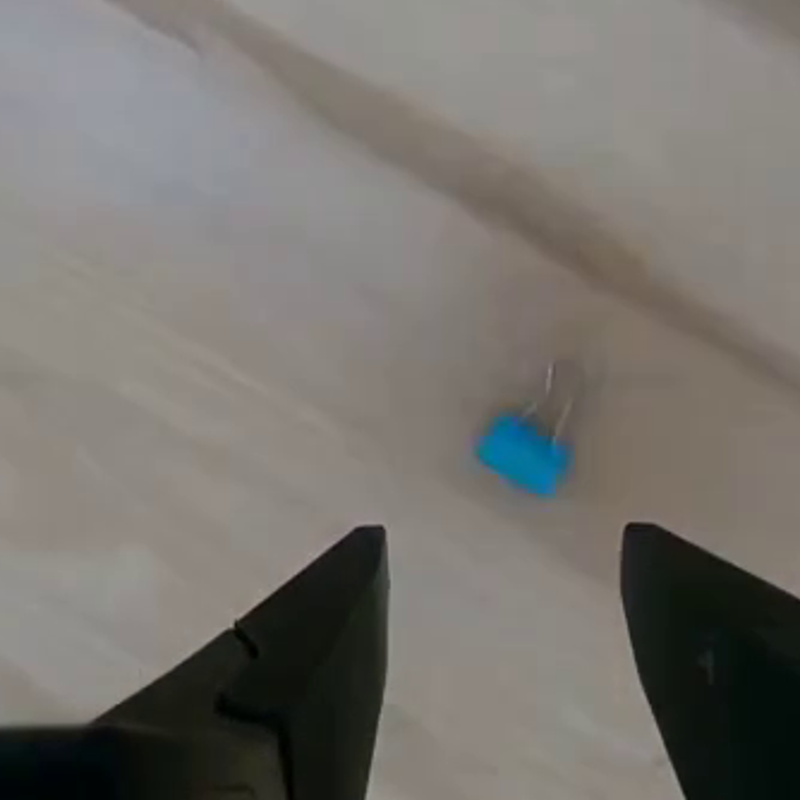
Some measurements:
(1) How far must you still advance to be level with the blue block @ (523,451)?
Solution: 1.3 inches
